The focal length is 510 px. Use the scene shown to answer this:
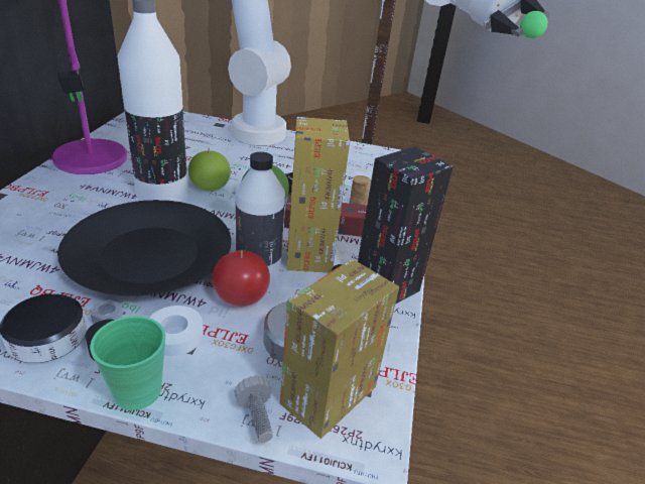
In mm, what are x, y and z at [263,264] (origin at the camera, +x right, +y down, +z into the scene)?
(-76, 29, 655)

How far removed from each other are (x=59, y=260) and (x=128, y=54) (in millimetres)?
304

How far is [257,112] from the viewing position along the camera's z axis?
1061 mm

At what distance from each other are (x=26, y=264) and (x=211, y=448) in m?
0.39

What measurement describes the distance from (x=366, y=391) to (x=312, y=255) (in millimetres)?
229

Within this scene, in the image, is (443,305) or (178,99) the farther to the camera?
(443,305)

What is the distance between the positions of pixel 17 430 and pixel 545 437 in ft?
4.85

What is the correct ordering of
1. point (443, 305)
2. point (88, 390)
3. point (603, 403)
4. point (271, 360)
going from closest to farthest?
point (88, 390), point (271, 360), point (603, 403), point (443, 305)

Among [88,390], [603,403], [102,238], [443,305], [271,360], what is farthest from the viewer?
[443,305]

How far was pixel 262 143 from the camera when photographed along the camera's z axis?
1.08 metres

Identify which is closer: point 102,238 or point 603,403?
point 102,238

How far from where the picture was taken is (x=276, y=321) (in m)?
0.61

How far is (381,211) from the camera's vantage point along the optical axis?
0.64m

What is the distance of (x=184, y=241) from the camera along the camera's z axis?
2.533 ft

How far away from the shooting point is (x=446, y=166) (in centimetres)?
61.5

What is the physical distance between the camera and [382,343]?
0.53 m

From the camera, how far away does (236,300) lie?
640 mm

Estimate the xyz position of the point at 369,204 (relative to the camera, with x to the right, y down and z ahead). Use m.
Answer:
(0.060, -0.048, 0.651)

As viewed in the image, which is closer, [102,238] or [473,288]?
[102,238]

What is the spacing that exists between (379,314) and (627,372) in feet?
5.93

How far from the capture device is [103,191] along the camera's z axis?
0.88m

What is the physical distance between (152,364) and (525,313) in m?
1.91

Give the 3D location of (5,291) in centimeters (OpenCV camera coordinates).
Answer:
(-40.8, 6.4, 65.4)
